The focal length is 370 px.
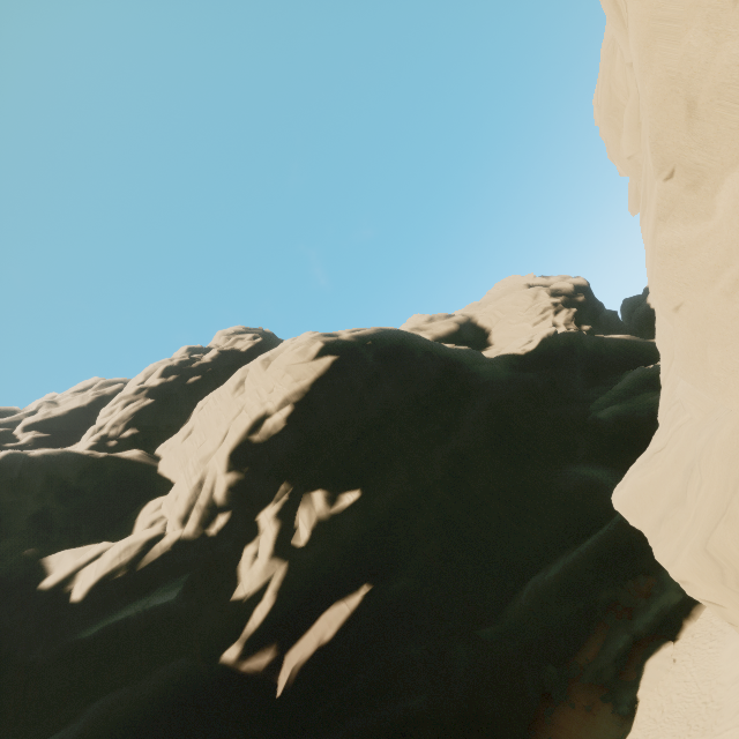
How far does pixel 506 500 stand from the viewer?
3073cm

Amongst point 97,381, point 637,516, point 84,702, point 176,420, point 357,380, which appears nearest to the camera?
point 637,516

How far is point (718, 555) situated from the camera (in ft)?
25.5

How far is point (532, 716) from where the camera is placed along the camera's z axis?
22547mm

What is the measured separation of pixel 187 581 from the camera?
27.9 m

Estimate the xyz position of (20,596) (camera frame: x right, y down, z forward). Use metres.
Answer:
(-24.89, 16.17, 26.33)

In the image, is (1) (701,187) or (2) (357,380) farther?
(2) (357,380)

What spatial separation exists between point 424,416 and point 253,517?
1748 cm

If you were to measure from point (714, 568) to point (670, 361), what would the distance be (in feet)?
31.9

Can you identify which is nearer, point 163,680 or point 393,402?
point 163,680

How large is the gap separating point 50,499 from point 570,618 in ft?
160

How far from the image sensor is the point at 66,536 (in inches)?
1336

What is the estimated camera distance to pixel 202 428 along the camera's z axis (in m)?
39.2

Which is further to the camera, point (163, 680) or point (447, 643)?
point (447, 643)

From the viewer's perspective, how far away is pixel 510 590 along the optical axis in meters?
24.8

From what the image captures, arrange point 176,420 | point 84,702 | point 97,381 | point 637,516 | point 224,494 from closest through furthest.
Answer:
point 637,516
point 84,702
point 224,494
point 176,420
point 97,381

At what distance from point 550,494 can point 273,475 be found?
75.5ft

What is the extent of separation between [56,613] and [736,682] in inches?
1502

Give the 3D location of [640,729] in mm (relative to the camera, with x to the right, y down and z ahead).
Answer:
(13374, 17765, 18250)

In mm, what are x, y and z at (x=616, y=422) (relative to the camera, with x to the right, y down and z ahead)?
(23352, 4977, 35000)

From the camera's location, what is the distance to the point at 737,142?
284 inches

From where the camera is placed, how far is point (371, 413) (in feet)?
118

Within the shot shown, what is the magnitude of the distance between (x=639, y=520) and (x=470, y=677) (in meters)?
15.4
